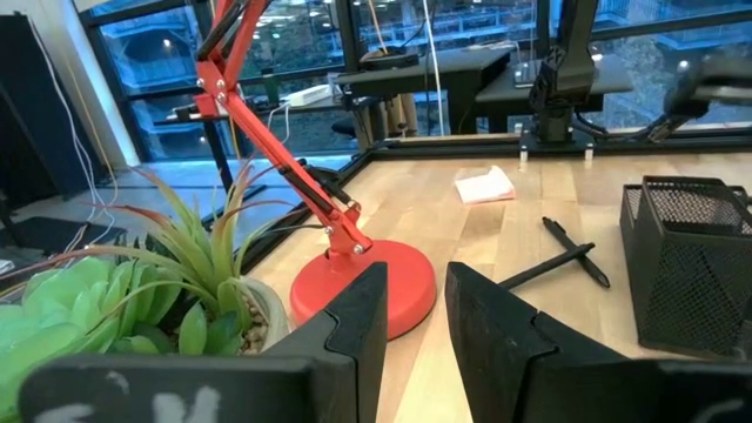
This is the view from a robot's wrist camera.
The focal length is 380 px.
If the gripper slid straight sideways into the red desk lamp at column 333, row 269, which side of the red desk lamp at column 333, row 269, as the camera sees it, would not take the hit, right or left?
A) left
B) right
A) left

After a top-bottom mirror of this image, would the black pen at column 552, row 225 sit in the right or left half?
A) left
B) right
B) right

To separate the black pen at column 552, row 225 from the gripper, is it good advice to move the black pen at column 552, row 225 toward the camera image's right?
A) no
B) yes
B) yes

